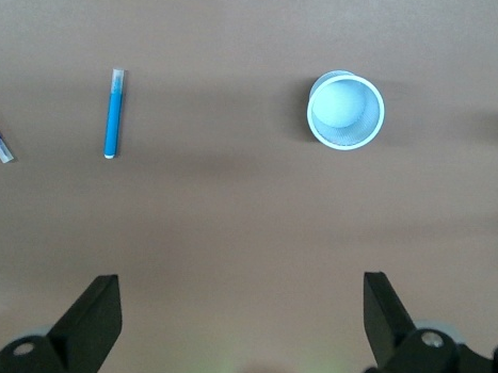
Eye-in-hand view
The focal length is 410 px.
(1) Which side of the fingers is the light blue cup on, and how far over?
Solution: Right: 11.7 centimeters.
(2) To aim at the light blue cup, must I shift up or down in what my camera sees?
Solution: Up.
(3) Tell me how much farther the gripper must advance to line up with the light blue cup.
Solution: Around 41.1 centimeters.
